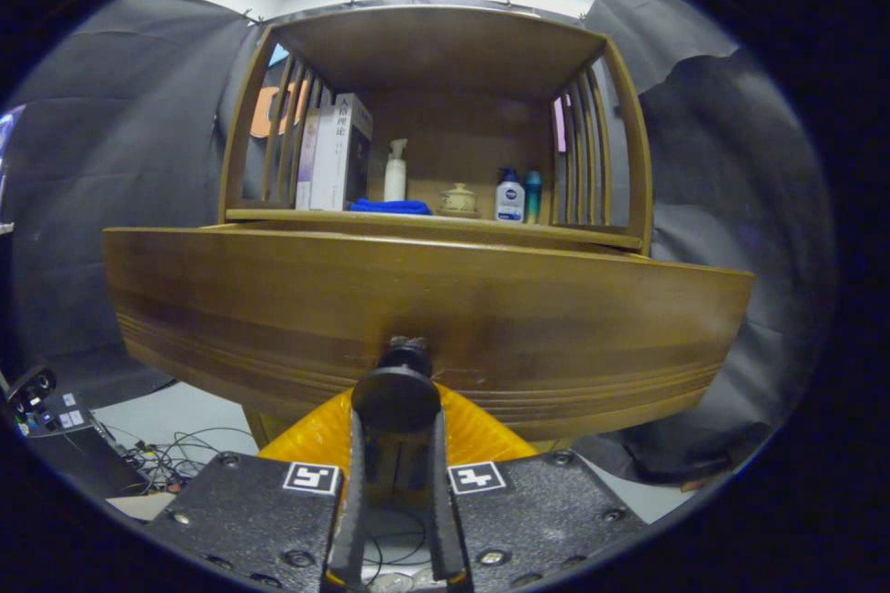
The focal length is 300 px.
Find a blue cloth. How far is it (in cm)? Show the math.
Pixel: (395, 206)
Edge pixels: (352, 204), (428, 208)
Span in pixels = sqrt((428 - 352)^2 + (208 - 204)^2) = 76 px
Real span: about 13.7 cm
Depth = focal length * real span / span in pixels = 300 * 13.7 / 76 = 54.1 cm
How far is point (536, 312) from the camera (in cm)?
12.9
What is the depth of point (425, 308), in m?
0.134
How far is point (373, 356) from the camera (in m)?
0.140
